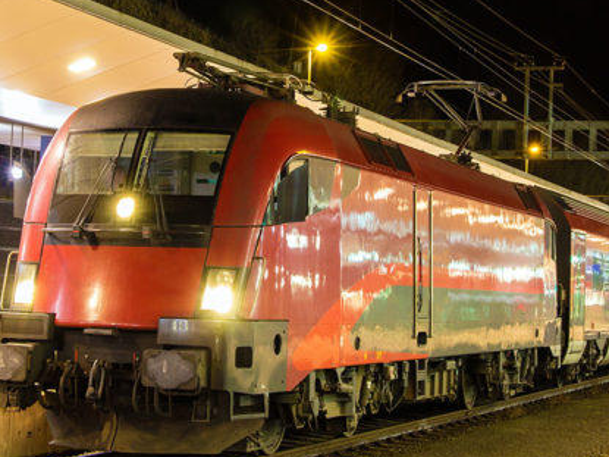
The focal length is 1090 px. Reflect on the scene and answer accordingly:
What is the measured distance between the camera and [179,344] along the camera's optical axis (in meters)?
8.76

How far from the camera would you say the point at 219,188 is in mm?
9451

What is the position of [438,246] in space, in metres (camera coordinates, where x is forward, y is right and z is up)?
(13.23, 1.61, -0.21)

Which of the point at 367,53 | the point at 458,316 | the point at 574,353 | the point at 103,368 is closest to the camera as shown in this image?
the point at 103,368

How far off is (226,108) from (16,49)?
5.46 meters

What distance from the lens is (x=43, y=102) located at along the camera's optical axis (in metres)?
16.4

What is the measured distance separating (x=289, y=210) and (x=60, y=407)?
2.60 meters

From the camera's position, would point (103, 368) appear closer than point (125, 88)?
Yes

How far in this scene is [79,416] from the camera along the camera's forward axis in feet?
30.7

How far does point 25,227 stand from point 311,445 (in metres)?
3.64

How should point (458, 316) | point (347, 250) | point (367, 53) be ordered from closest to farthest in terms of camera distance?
point (347, 250) → point (458, 316) → point (367, 53)

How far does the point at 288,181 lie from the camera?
9604 mm

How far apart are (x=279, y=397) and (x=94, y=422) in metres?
1.70

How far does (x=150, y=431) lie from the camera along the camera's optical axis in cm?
911

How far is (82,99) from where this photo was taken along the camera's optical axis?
54.3 ft

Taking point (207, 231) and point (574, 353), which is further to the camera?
point (574, 353)

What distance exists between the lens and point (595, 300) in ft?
68.8

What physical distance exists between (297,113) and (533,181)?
59.7 ft

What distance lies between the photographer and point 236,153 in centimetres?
958

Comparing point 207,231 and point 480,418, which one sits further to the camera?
point 480,418

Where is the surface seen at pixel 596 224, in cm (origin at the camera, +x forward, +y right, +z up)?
(2154, 572, 9)

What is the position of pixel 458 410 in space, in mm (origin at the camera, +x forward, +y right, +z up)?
(15644, 2193, -2591)

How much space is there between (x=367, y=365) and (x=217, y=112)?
343 cm
